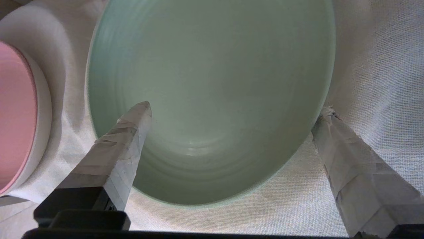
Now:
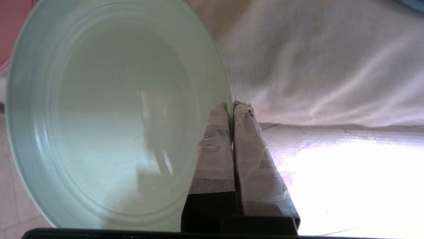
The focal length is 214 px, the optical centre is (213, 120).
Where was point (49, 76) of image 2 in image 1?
out of view
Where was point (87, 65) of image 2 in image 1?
out of view
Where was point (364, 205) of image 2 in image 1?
out of view
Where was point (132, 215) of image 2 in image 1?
out of view
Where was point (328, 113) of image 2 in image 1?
out of view
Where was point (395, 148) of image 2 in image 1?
out of view
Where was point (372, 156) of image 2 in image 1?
out of view
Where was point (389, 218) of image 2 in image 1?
out of view
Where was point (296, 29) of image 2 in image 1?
out of view
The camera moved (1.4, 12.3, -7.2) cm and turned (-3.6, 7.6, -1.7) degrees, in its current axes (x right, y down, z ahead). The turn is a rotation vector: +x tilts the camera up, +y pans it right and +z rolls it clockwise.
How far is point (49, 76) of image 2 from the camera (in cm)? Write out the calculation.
Same point in image 1: out of view, so can't triangulate
Estimated depth: about 18.2 cm
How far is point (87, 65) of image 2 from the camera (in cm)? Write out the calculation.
Same point in image 1: out of view, so can't triangulate
Estimated depth: about 18.0 cm
